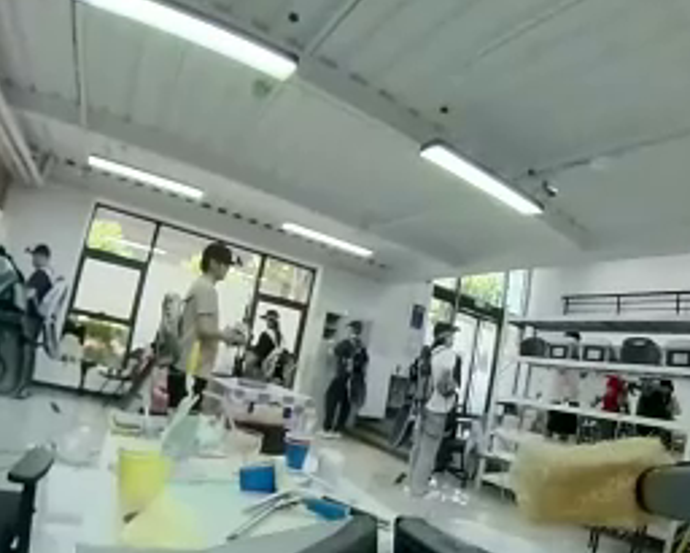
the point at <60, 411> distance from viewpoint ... 355.5 cm.
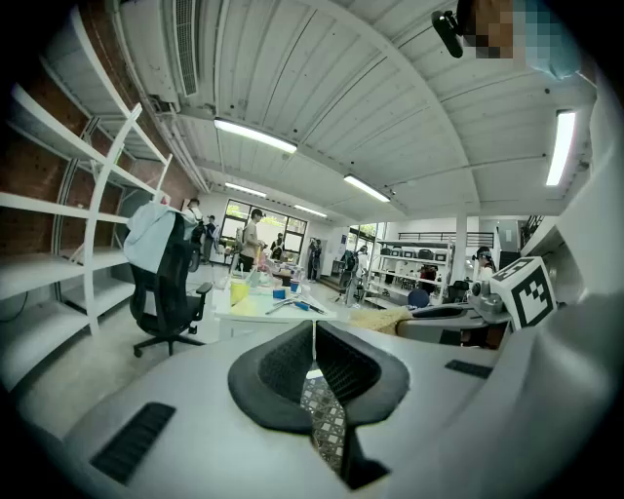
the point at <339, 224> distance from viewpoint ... 528.7 cm.
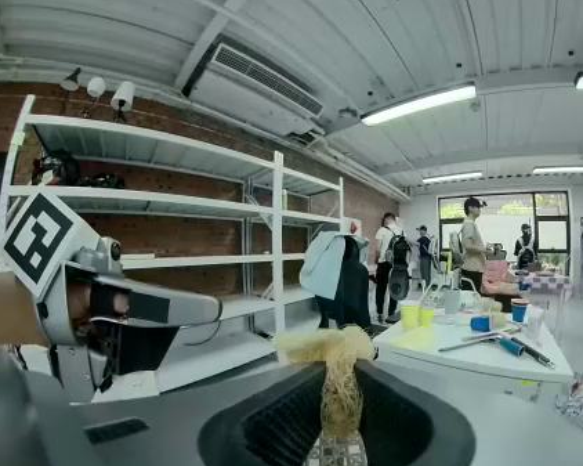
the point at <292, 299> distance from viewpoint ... 204.7 cm.
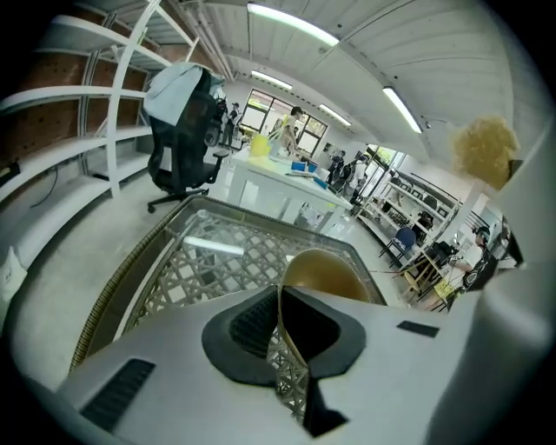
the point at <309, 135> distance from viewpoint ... 445.6 cm.
